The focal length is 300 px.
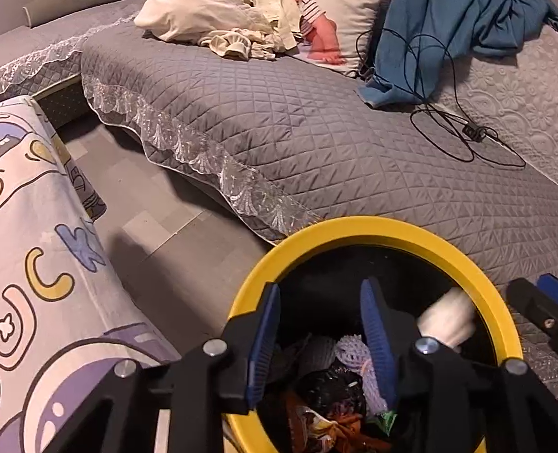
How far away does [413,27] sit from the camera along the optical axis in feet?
2.35

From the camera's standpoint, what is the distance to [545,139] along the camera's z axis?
0.66m

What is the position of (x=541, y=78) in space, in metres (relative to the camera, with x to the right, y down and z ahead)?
(0.805, -0.466, 0.589)

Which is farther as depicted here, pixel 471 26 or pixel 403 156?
pixel 471 26

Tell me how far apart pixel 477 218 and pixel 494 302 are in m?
0.28

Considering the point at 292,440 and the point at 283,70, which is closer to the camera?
the point at 292,440

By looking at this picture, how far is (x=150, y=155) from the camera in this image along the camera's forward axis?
785mm

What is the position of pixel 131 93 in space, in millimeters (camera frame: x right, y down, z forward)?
(-437, -371, 740)

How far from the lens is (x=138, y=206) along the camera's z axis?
91.8 centimetres

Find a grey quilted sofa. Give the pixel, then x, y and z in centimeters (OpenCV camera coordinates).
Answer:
(319,137), at (7.4, -16.8, 55.0)

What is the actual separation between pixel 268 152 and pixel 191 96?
234mm

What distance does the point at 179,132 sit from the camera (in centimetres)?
67.1

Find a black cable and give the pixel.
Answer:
(457,127)

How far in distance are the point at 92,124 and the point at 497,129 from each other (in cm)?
160.6

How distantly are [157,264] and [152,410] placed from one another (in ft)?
2.62

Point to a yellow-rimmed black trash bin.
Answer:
(318,292)

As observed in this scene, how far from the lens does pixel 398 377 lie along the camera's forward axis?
7.2 centimetres

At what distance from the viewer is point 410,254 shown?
0.28 metres

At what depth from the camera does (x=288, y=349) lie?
39.3 centimetres

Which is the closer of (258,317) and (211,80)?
(258,317)

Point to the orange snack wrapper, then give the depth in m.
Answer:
(324, 427), 0.268 m
